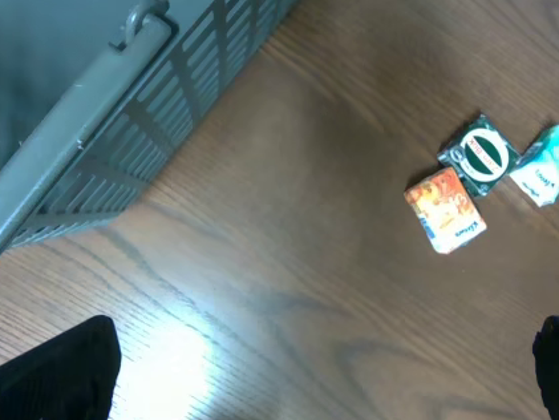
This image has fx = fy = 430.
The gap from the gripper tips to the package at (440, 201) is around 0.354 m.
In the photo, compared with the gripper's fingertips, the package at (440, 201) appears higher.
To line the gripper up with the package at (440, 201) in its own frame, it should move 0.116 m to the right and 0.127 m down.
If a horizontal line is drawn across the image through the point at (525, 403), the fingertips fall above it.
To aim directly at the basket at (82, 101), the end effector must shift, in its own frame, up.
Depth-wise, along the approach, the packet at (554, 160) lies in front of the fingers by 0.349 m.
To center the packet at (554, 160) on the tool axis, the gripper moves 0.243 m to the right and 0.099 m down.
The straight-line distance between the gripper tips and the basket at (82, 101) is 0.145 m.
